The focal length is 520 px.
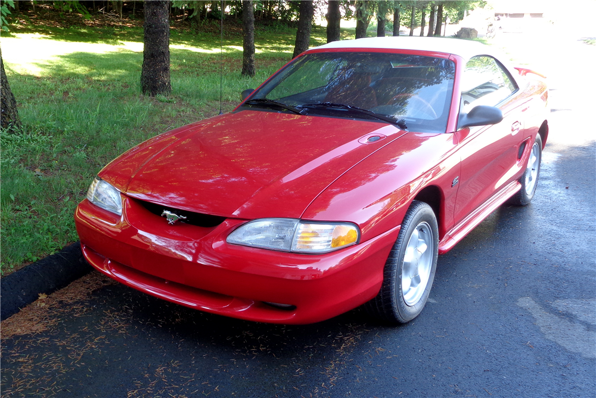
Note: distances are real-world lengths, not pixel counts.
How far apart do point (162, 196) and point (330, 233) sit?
944 millimetres

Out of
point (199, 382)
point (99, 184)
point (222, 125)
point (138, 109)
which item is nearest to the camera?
point (199, 382)

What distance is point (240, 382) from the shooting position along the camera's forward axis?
8.51ft

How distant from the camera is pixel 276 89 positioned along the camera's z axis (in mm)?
4301

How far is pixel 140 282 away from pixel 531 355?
2.20 metres

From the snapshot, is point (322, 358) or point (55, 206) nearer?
point (322, 358)

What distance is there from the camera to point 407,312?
312 cm

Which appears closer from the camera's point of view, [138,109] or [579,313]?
[579,313]

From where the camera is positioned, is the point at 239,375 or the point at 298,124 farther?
the point at 298,124

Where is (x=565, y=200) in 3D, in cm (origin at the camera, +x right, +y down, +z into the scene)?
(281, 2, 549)

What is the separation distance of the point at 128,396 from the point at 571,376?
7.37ft

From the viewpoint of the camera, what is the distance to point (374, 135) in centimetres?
335

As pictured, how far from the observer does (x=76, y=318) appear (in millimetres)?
3133

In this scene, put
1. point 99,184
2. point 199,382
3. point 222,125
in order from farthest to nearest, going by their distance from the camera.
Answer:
point 222,125
point 99,184
point 199,382

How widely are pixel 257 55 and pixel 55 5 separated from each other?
37.9 ft

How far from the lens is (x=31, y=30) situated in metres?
20.9

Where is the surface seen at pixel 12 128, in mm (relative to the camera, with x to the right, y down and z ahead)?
(-3003, -739, 5484)

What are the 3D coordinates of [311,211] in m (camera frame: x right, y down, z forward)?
(0.07, 0.06, 2.59)

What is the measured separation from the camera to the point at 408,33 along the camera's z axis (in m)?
48.7

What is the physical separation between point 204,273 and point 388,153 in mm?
1301

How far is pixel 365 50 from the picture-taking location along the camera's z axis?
13.8ft

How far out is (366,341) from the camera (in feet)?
9.84

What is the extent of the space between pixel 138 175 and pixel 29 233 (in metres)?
1.33
